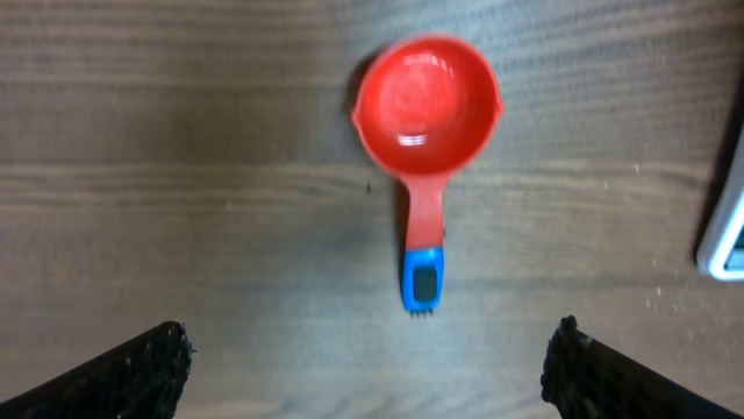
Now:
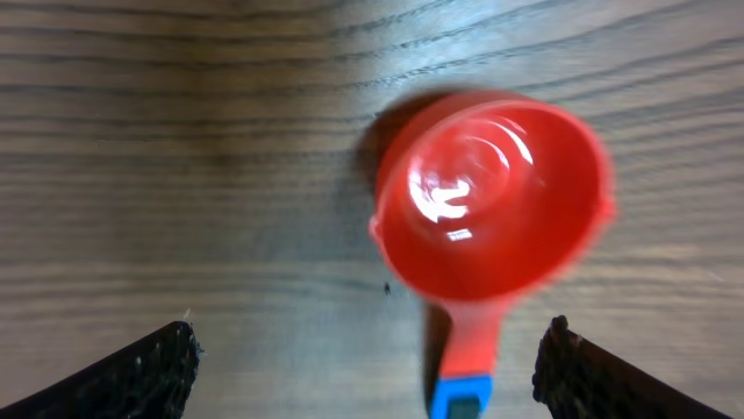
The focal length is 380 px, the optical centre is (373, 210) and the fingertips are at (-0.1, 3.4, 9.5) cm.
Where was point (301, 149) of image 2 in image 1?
[309, 84]
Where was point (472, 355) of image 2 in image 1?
[426, 227]
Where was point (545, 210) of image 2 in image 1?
[468, 117]
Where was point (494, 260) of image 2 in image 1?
[437, 151]
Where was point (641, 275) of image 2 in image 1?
[550, 183]
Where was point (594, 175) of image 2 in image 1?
[492, 85]
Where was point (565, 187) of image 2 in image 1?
[477, 99]
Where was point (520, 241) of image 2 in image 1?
[453, 140]
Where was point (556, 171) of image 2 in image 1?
[469, 87]
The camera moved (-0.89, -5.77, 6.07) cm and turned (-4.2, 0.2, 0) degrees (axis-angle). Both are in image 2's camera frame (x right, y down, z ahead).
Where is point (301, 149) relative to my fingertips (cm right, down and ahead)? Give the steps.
Same point in image 1: (309, 84)
Lens distortion: small
With the camera's turn undone = (309, 84) rotated by (4.2, -0.2, 0) degrees = (306, 52)
Shift in y = 52 - 149 = -97 px
Pixels from centre = 52 - 210 = -158 px
Depth = (focal length × move down - pixels from centre × move ahead) / shift = (380 × (-5.77) - (-158) × 6.07) / (-97) = (-2192.6 - (-959.06)) / (-97) = -1233.54 / (-97) = 12.7 cm
Right of the camera = (x - centre x) × depth / focal length = (301 - 373) × 12.7 / 380 = -2.4 cm
Down from the camera = (y - centre y) × depth / focal length = (149 - 210) × 12.7 / 380 = -2.0 cm
Offset = (right, down, depth) - fingertips = (-2.4, -2.0, 12.7) - (-0.1, 3.4, 9.5) = (-2.3, -5.4, 3.2) cm
Is that point where the fingertips would close? no
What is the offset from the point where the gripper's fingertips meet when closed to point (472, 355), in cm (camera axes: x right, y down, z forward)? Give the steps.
Same point in image 1: (426, 227)
Lens distortion: small
With the camera's turn undone = (426, 227) rotated by (4.2, -0.2, 0) degrees = (425, 199)
Shift in y = 199 - 355 = -156 px
Pixels from centre = 199 - 210 = -11 px
Depth = (focal length × move down - pixels from centre × move ahead) / shift = (380 × (-5.77) - (-11) × 6.07) / (-156) = (-2192.6 - (-66.77)) / (-156) = -2125.83 / (-156) = 13.6 cm
Right of the camera = (x - centre x) × depth / focal length = (472 - 373) × 13.6 / 380 = 3.5 cm
Down from the camera = (y - centre y) × depth / focal length = (355 - 210) × 13.6 / 380 = 5.2 cm
Offset = (right, down, depth) - fingertips = (3.5, 5.2, 13.6) - (-0.1, 3.4, 9.5) = (3.6, 1.8, 4.1) cm
Is that point where the fingertips would close? no
